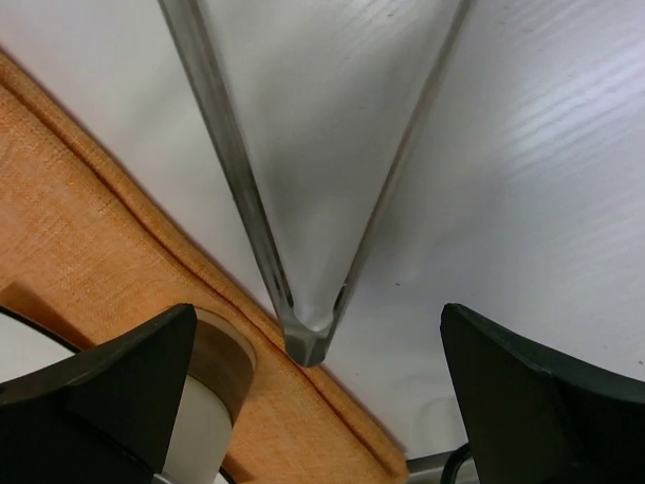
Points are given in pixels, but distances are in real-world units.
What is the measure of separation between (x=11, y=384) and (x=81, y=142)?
130mm

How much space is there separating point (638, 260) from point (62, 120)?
24.2 centimetres

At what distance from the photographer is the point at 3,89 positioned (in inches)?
6.47

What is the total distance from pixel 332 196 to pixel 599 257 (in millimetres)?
110

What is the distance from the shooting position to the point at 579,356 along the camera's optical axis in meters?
0.19

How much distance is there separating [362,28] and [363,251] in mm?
90

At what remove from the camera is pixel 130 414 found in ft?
0.32

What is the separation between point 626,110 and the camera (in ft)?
0.44

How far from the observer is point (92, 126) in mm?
183

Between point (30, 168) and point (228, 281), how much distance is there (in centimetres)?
10.1

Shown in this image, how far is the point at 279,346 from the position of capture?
0.733 ft

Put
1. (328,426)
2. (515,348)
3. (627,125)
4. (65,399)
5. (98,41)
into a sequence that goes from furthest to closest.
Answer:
(328,426) > (98,41) > (627,125) > (515,348) > (65,399)

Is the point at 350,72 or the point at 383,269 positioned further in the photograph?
the point at 383,269

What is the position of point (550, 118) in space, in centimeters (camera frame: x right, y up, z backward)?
(7.7, 4.2, -14.1)

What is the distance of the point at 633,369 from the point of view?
19.0 cm

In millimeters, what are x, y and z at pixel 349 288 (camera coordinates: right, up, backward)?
(13, -23, -201)

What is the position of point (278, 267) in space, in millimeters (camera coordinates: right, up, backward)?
(-21, -12, -202)

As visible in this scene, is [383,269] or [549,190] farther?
[383,269]

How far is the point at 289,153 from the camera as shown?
16.9cm

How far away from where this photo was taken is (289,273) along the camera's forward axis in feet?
0.67

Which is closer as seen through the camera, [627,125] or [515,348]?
[515,348]

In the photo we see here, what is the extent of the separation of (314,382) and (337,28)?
0.580 ft

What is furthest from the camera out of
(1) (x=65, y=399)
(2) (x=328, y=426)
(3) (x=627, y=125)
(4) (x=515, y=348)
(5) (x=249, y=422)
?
(5) (x=249, y=422)
